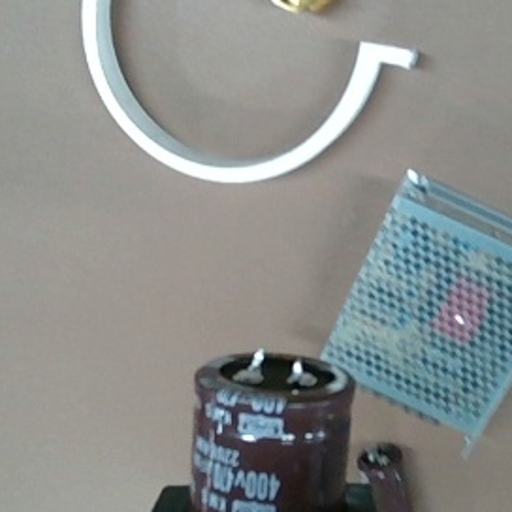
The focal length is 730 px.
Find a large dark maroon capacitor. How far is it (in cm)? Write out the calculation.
Pixel: (268, 475)
Edge pixels: (191, 485), (343, 500)
Apparent span = √((343 - 191)² + (500 - 485)²) = 153 px
Actual span ≈ 2.8 cm
Depth = focal length · actual span / apparent span = 730 · 2.8 / 153 = 13.4 cm
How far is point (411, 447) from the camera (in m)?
0.47
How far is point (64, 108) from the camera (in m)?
0.44
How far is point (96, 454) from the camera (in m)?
0.53
